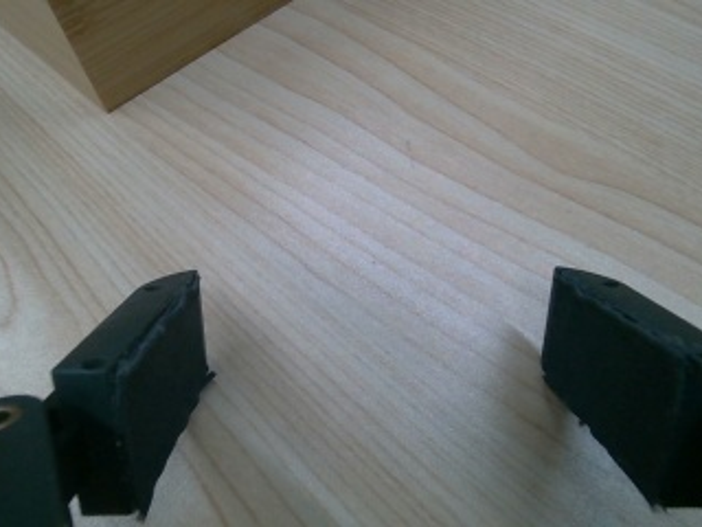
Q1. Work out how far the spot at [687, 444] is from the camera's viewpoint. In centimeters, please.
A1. Approx. 6.3 centimeters.

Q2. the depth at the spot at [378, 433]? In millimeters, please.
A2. Approx. 96 millimeters.

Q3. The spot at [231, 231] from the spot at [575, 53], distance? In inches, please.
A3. Approx. 4.9 inches.

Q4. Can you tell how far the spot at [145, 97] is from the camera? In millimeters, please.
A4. Approx. 141 millimeters.

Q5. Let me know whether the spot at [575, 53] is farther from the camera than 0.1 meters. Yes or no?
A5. Yes.

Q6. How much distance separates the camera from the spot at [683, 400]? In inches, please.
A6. Approx. 2.4 inches.

